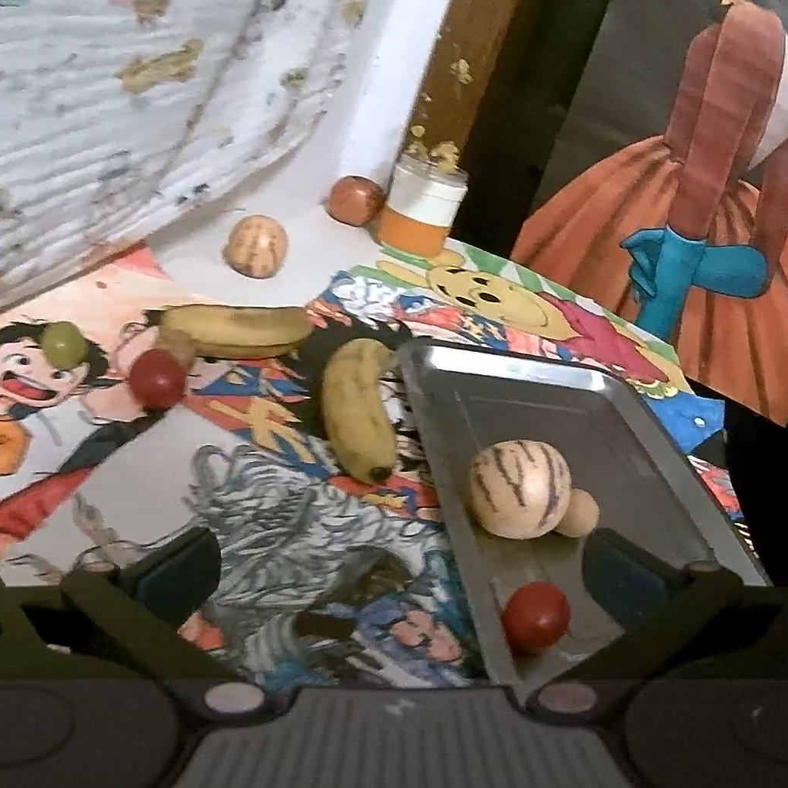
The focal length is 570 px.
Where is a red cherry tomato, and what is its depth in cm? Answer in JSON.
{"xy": [538, 609], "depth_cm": 21.8}
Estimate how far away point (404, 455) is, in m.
0.319
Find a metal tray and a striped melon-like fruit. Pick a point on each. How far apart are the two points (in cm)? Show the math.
Metal tray: at (473, 398), depth ≈ 39.5 cm
Striped melon-like fruit: at (516, 481), depth ≈ 25.9 cm
Difference in the image plane ≈ 3.8 cm
Depth difference = 39.5 − 25.9 = 13.6 cm
Straight-line distance = √(difference in the image plane² + depth difference²) = √(3.8² + 13.6²) = 14.1 cm
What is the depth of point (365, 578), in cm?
23.0
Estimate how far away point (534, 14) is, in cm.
69.7
